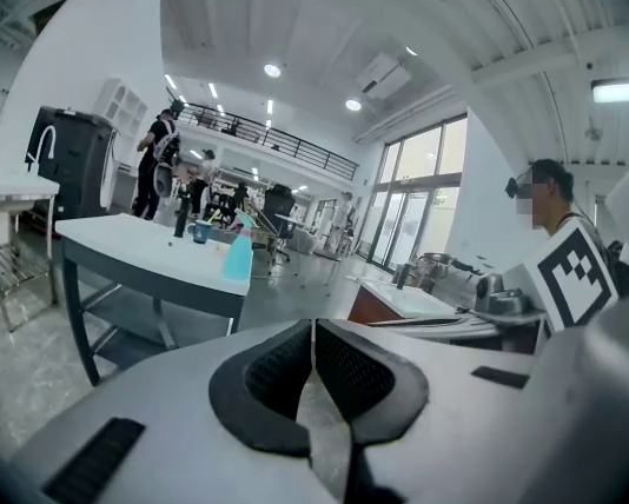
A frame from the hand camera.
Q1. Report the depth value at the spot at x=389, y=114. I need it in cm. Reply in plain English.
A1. Seen from the camera, the spot at x=389, y=114 lies at a depth of 447.7 cm.

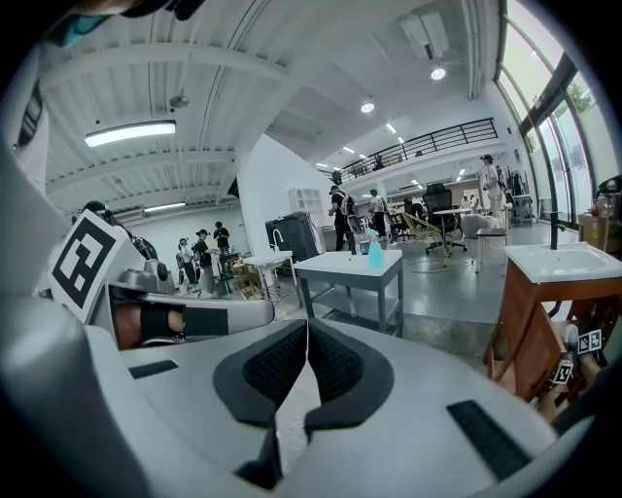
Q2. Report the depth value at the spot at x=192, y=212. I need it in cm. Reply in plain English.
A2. Seen from the camera, the spot at x=192, y=212 lies at a depth of 394.2 cm.

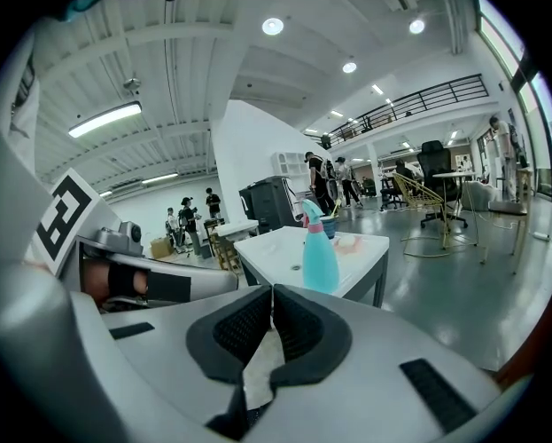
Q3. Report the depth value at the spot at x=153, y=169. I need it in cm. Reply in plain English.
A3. Seen from the camera, the spot at x=153, y=169 lies at a depth of 296.5 cm.

